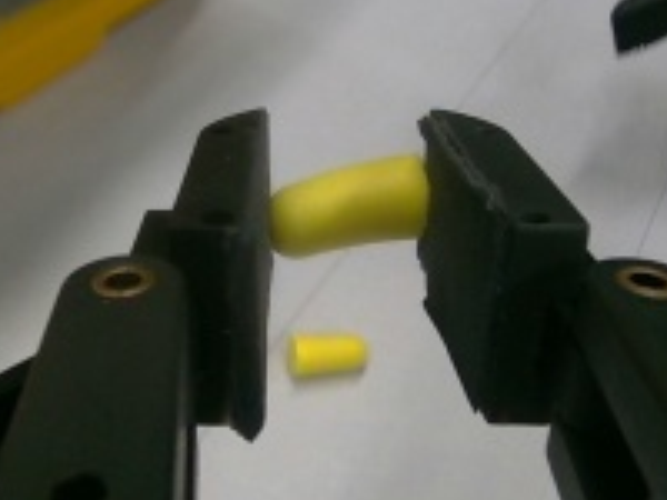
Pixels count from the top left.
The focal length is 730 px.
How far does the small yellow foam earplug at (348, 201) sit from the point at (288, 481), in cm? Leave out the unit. 13.3
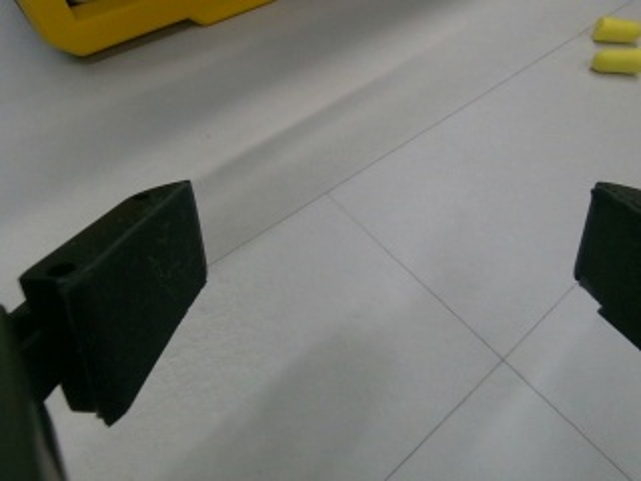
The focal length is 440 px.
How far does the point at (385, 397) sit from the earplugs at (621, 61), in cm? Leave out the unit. 21.2
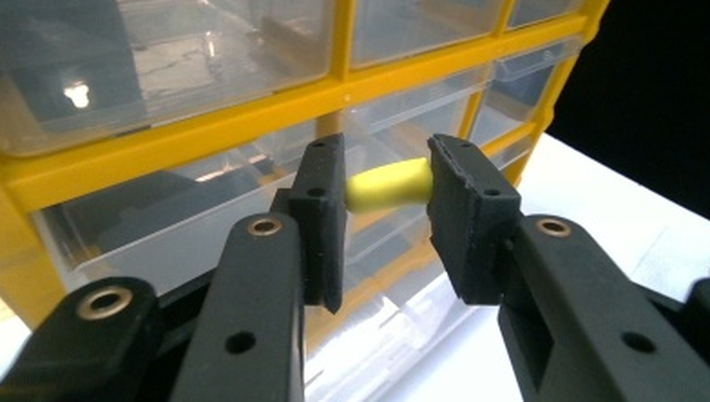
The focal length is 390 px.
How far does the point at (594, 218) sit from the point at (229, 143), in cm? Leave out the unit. 46.2
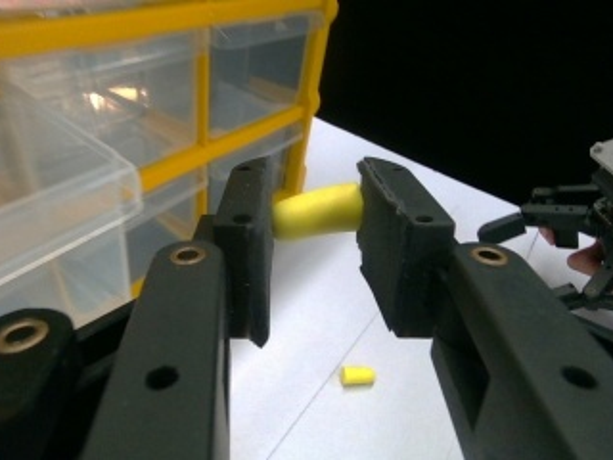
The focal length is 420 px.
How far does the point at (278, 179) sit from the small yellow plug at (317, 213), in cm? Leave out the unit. 33.2
